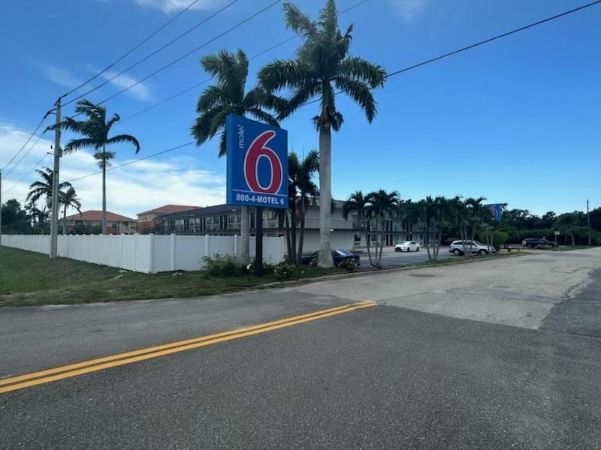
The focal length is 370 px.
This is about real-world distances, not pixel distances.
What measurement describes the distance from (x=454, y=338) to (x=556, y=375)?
1.64 metres

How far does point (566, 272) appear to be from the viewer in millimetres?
19203

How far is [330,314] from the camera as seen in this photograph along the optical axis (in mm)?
7746

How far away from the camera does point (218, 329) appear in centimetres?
636

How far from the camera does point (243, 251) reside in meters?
18.0

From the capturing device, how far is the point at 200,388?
12.8 feet

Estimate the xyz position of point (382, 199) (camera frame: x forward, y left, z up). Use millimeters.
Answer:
(22219, -4851, 1498)

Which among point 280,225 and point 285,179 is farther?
point 280,225

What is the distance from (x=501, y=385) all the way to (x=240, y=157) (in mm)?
11804

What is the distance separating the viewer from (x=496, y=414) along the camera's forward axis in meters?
3.45

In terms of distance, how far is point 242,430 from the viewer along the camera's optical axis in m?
3.08

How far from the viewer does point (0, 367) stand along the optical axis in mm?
4480

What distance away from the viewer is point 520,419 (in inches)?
132

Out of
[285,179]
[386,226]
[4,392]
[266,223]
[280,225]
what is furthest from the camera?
[386,226]

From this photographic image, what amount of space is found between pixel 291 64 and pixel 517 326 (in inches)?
560

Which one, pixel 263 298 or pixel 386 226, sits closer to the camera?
pixel 263 298

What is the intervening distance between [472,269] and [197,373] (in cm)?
1987

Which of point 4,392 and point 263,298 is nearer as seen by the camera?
point 4,392

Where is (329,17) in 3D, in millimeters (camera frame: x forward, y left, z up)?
(16750, -1298, 9319)

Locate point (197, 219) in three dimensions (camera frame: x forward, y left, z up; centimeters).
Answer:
(5494, 1509, 83)

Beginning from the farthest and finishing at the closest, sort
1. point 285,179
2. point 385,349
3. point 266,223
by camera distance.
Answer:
point 266,223 > point 285,179 > point 385,349

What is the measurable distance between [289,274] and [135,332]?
8471 millimetres

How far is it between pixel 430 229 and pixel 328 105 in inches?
905
